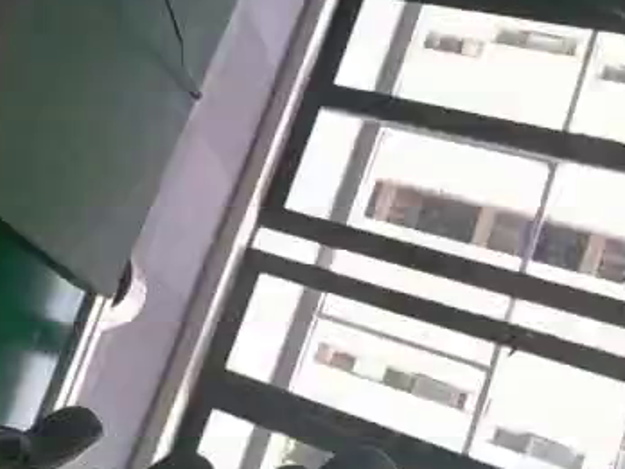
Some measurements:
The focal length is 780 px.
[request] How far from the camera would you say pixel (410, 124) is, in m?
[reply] 3.23 m
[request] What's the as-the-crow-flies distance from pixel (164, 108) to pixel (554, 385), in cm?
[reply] 241 cm
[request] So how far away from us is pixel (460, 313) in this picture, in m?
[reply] 2.94 m
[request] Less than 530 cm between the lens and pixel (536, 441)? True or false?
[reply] true
